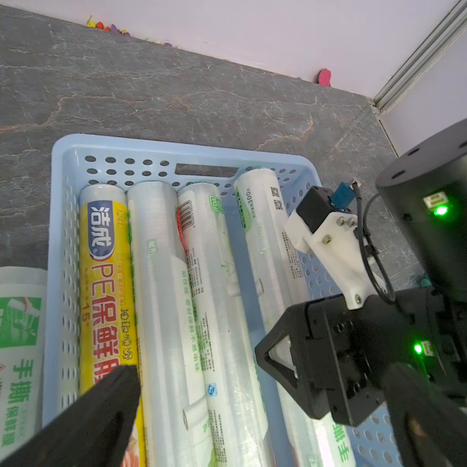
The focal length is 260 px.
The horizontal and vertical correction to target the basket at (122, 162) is 11.8 centimeters left and 3.3 centimeters up.
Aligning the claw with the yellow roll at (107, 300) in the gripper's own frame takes 11.7 centimeters left and 5.2 centimeters down.
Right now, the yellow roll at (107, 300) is 16.2 centimeters from the gripper tips.
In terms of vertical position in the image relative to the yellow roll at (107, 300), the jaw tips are further down.
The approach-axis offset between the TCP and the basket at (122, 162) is 17.1 centimeters.
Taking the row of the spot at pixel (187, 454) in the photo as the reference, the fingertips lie above it.
